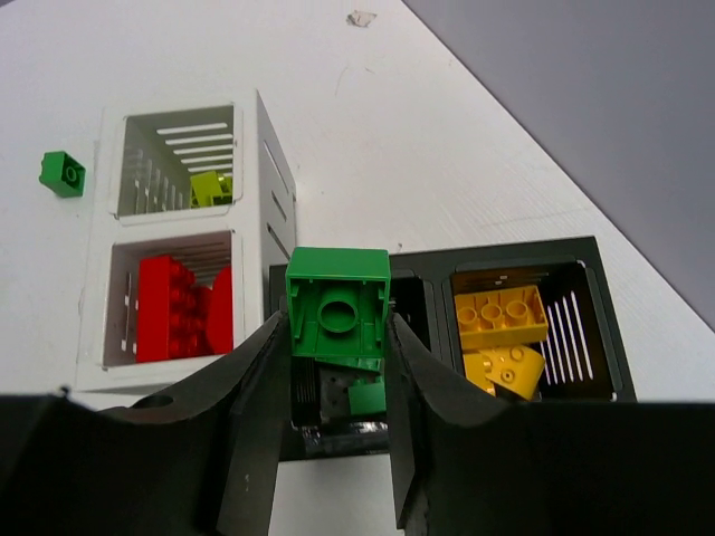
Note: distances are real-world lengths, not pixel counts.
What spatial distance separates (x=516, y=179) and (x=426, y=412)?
37.9 cm

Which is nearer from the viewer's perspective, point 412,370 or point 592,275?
point 412,370

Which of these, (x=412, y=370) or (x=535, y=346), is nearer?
(x=412, y=370)

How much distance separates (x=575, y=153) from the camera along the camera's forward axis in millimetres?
382

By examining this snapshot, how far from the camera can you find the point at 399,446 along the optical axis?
97 millimetres

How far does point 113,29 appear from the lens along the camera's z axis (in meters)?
0.484

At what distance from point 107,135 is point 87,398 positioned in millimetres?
219

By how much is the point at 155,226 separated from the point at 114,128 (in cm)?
8.2

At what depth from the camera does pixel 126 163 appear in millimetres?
284

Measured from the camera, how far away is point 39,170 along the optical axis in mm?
433

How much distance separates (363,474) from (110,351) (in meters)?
0.204

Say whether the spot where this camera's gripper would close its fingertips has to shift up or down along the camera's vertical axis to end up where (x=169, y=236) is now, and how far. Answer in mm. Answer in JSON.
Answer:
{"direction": "up", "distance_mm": 39}

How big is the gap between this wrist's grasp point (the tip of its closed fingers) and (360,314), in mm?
8

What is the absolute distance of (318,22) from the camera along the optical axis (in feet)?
1.551

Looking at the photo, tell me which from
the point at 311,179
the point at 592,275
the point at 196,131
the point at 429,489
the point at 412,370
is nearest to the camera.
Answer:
the point at 429,489

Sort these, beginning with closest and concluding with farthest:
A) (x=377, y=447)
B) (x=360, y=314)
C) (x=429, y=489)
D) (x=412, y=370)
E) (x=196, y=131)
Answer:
(x=429, y=489) < (x=412, y=370) < (x=360, y=314) < (x=377, y=447) < (x=196, y=131)

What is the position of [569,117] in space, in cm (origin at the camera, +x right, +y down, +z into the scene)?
(17.8, -13.2, 36.6)

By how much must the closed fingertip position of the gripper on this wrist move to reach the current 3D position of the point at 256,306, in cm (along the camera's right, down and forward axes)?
(-5.0, 0.1, 9.5)

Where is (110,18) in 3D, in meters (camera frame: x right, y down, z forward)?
(-0.281, -0.290, 0.490)

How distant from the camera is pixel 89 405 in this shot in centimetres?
36.2

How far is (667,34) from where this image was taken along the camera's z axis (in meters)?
0.260

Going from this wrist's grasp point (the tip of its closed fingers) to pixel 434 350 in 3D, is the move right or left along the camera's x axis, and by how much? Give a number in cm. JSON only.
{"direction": "right", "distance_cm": 4.7}

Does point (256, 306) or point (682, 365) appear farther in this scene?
point (682, 365)

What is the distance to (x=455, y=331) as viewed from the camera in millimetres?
236

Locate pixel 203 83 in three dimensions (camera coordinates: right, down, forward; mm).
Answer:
(-162, -201, 456)

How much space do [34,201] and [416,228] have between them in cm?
37.1

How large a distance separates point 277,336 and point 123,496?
7.2cm
